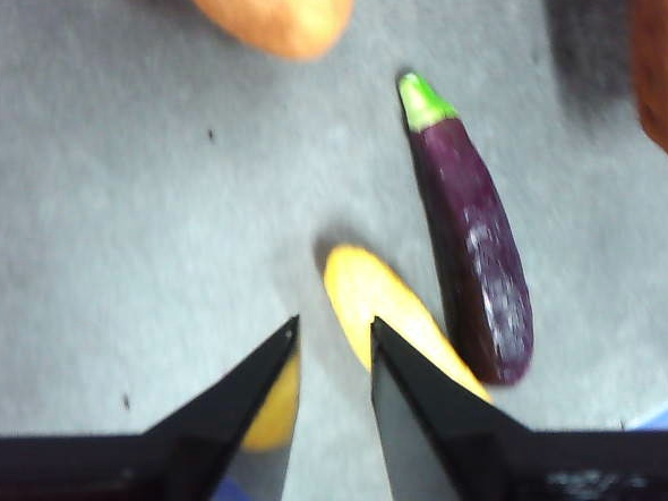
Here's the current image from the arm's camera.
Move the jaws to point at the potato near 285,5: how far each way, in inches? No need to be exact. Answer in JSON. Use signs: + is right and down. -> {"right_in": -1, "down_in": -3}
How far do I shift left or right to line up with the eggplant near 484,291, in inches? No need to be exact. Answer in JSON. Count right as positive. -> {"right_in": 3}
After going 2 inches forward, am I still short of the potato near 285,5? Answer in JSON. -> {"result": true}
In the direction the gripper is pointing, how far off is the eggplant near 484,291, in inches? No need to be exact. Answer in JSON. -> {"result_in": 4}
